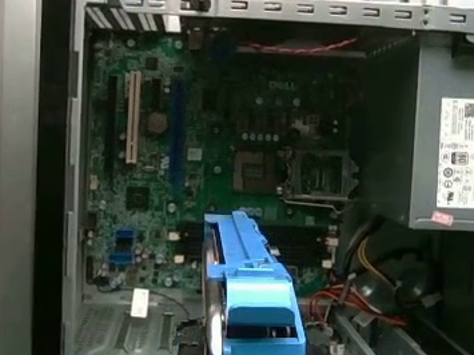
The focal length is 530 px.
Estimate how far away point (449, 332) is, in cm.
49.6
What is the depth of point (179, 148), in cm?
50.3
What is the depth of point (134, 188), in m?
0.503
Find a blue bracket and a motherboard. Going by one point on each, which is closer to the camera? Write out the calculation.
Blue bracket: at (266, 335), depth ~ 13.9 cm
Motherboard: at (206, 126), depth ~ 50.4 cm
Depths: 13.9 < 50.4
Closer: blue bracket
